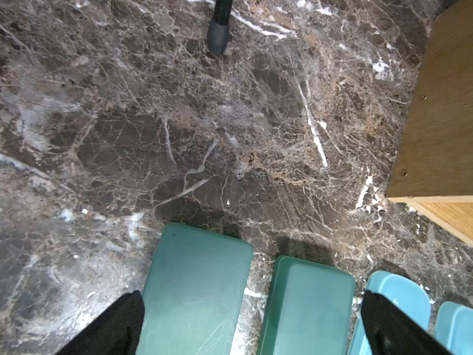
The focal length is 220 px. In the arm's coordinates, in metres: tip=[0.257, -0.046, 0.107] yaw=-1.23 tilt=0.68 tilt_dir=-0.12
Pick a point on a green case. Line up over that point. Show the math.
Green case: pixel (302, 347)
Going straight down, the gripper lands at: (225, 266)
Error right in the image: about 0.063 m
Error up in the image: about -0.063 m
Image right, in the arm's axes = (cos(yaw), sin(yaw)) = (cos(-1.23), sin(-1.23)) = (0.334, -0.942)
Image up, in the arm's axes = (-sin(yaw), cos(yaw)) = (0.942, 0.334)
Move = error right * image right + error up * image up = 0.063 * (0.334, -0.942) + (-0.063) * (0.942, 0.334) = (-0.038, -0.080) m
New position = tip + move = (0.257, -0.046) + (-0.038, -0.080) = (0.219, -0.126) m
Distance to move = sqrt((-0.038)^2 + (-0.080)^2) = 0.089 m
Lined up before moving (within 0.02 m)? 0.089 >= 0.02, so no
